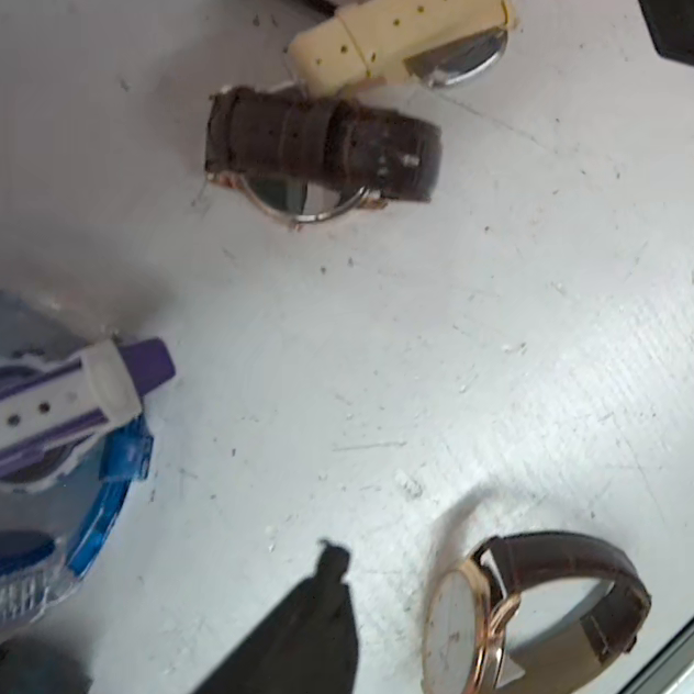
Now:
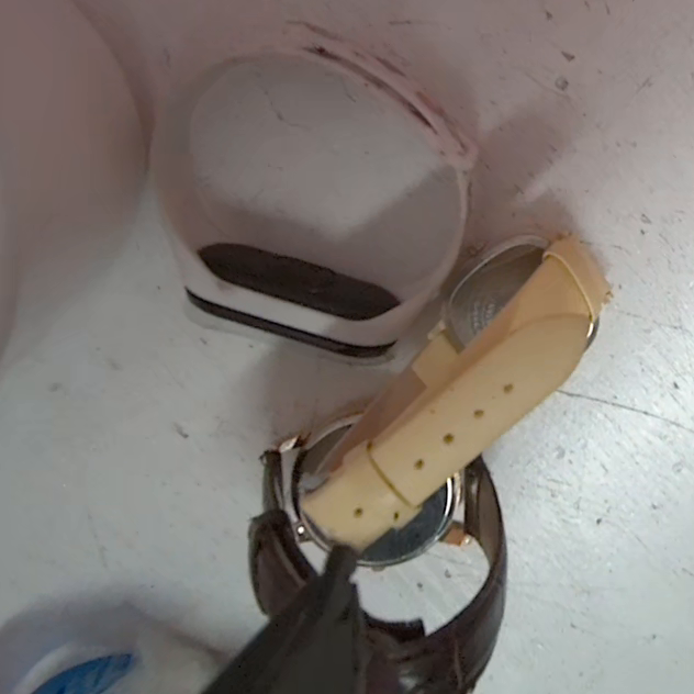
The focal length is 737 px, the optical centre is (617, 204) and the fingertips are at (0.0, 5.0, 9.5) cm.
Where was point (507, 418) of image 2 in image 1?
[464, 11]
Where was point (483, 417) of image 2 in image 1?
[448, 1]
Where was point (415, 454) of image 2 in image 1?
[394, 14]
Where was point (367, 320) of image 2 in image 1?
out of view
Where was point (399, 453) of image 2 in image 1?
[381, 11]
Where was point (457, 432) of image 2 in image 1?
[427, 6]
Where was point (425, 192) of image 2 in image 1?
out of view
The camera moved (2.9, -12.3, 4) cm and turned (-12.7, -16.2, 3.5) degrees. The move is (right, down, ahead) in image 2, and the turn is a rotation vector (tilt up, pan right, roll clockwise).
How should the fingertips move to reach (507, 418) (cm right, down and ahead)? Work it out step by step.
Match in image 1: (464, 11)
Lens distortion: small
Corrected for the turn = (464, 11) rotated by (12.7, 16.2, -3.5) degrees = (654, -168)
Disparity in y = -168 - 418 = -586 px
Pixels from centre = -168 - 204 = -372 px
Depth = (focal length * move down - pixels from centre * move ahead) / disparity = (737 * (-12.3) - (-372) * 4) / (-586) = (-9065.1 - (-1488)) / (-586) = -7577.1 / (-586) = 12.9 cm
Right of the camera: about -1.9 cm
Down from the camera: about 3.5 cm
Offset = (right, down, depth) - fingertips = (-1.9, 3.5, 12.9) - (0.0, 5.0, 9.5) = (-1.9, -1.5, 3.4) cm
Is that point where the fingertips would close? no
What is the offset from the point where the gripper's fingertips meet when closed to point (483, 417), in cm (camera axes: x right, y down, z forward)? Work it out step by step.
Match in image 1: (448, 1)
Lens distortion: small
Corrected for the turn = (448, 1) rotated by (12.7, 16.2, -3.5) degrees = (637, -176)
Disparity in y = -176 - 417 = -593 px
Pixels from centre = -176 - 204 = -380 px
Depth = (focal length * move down - pixels from centre * move ahead) / disparity = (737 * (-12.3) - (-380) * 4) / (-593) = (-9065.1 - (-1520)) / (-593) = -7545.1 / (-593) = 12.7 cm
Right of the camera: about -2.3 cm
Down from the camera: about 3.4 cm
Offset = (right, down, depth) - fingertips = (-2.3, 3.4, 12.7) - (0.0, 5.0, 9.5) = (-2.3, -1.6, 3.2) cm
Is that point where the fingertips would close? no
